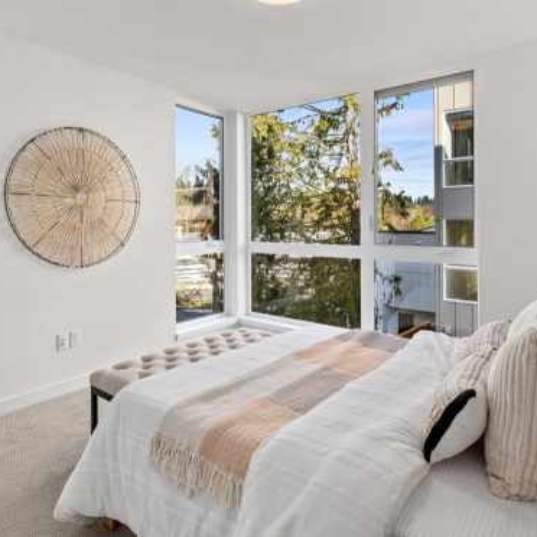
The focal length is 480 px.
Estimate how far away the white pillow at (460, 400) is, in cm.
125.6
